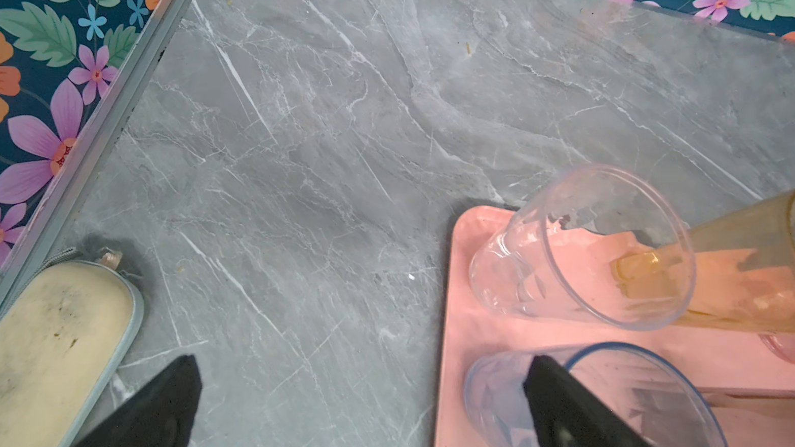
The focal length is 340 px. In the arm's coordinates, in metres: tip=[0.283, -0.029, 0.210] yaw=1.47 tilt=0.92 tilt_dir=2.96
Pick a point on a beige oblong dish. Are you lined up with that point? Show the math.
Beige oblong dish: at (22, 349)
Where the gripper would land if lowered straight down: (345, 360)
Error right in the picture ≈ -0.206 m
Error up in the picture ≈ 0.008 m
Picture right, in the arm's axes = (cos(yaw), sin(yaw)) = (cos(1.47), sin(1.47)) = (0.101, 0.995)
Picture up, in the arm's axes = (-sin(yaw), cos(yaw)) = (-0.995, 0.101)
Move = error right × picture right + error up × picture up = -0.206 × (0.101, 0.995) + 0.008 × (-0.995, 0.101) = (-0.029, -0.204) m
New position = tip + move = (0.283, -0.029) + (-0.029, -0.204) = (0.254, -0.233) m
Length of the move = √((-0.029)² + (-0.204)²) = 0.206 m
Lined up (within 0.02 m)? 0.206 ≥ 0.02, so no
